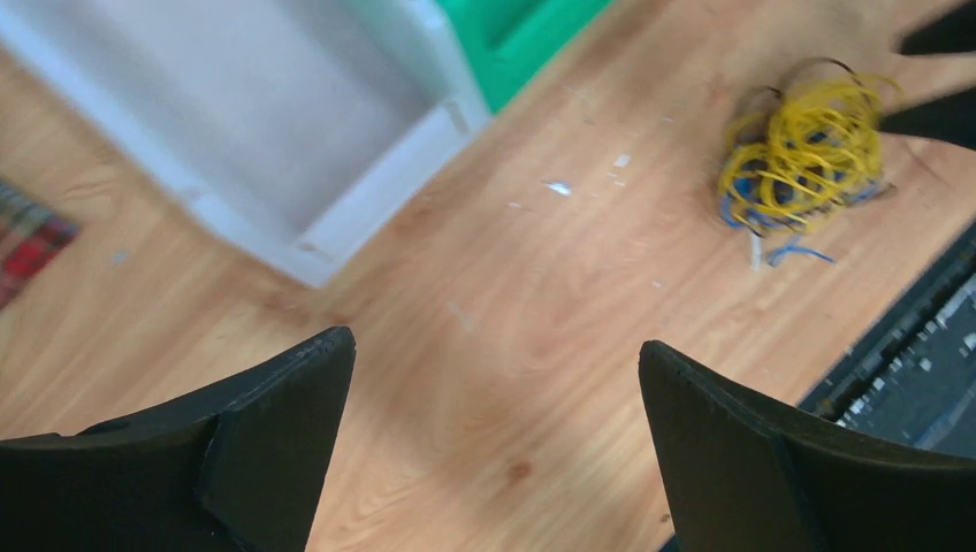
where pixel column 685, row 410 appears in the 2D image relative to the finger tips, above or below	below
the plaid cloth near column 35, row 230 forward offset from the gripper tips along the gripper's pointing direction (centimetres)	8
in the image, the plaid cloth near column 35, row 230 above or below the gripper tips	above
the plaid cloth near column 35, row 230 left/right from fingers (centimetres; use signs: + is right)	-21
